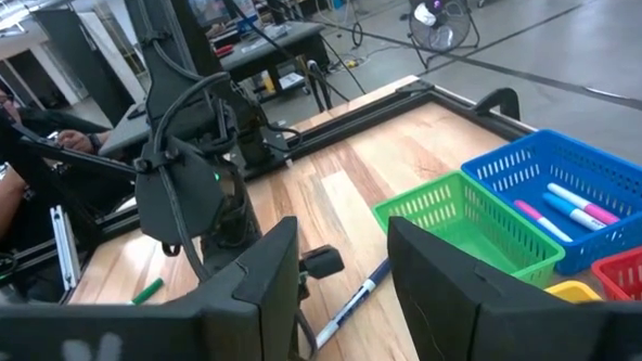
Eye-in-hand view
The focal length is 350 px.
forward gap from the jaw tips along the gripper's pointing direction to the pink-capped marker near x=591, y=208 (millimeters): 213
estimated depth of the blue-capped marker near x=557, y=203 (millimeters): 372
the blue-capped marker near x=557, y=203 offset left or right of the gripper (millimeters): 255 right
lateral correction for the pink-capped marker near x=591, y=208: right
